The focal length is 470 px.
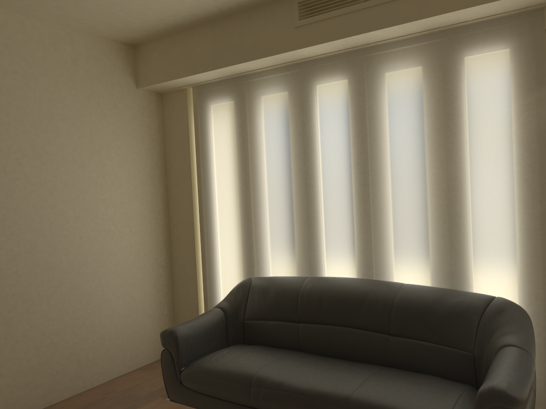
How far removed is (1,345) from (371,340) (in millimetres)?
2605

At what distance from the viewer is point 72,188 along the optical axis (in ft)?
12.7

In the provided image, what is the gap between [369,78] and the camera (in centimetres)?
345

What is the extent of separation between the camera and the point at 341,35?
3254 millimetres

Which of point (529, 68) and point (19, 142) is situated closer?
point (529, 68)

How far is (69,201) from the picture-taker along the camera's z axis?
3847 millimetres

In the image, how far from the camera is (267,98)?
13.0 feet

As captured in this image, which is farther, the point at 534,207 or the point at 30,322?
the point at 30,322

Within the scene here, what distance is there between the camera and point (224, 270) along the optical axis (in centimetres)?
433

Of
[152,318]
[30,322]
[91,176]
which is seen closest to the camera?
[30,322]

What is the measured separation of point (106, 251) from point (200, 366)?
1513 mm

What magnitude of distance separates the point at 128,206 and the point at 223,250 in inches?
37.9

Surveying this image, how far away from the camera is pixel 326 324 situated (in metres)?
3.28

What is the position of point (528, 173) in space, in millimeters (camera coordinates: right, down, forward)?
(1570, -189, 2909)

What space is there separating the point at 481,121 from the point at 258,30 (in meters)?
1.76

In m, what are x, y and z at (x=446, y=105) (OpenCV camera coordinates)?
(1.16, -0.66, 3.16)

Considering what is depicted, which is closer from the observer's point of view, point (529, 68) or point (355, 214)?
point (529, 68)

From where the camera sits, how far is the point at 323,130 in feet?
12.1

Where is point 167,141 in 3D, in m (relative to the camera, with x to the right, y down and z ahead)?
(-1.04, -0.63, 4.68)

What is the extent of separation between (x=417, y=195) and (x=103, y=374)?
9.85ft

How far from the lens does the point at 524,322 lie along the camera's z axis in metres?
2.71

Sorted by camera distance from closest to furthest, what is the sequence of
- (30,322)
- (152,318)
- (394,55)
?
1. (394,55)
2. (30,322)
3. (152,318)

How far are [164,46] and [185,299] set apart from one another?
2390mm
